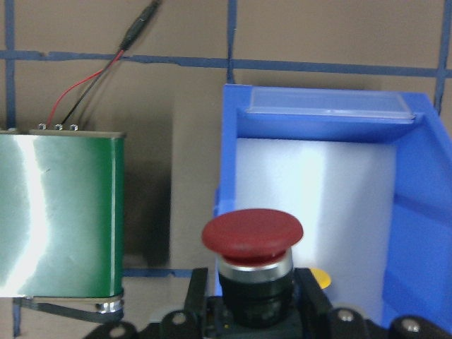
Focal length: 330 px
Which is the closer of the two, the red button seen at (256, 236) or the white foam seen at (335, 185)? The red button.
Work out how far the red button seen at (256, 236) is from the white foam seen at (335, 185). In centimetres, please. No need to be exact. 24 cm.
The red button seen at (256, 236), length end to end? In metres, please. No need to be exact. 0.04 m.
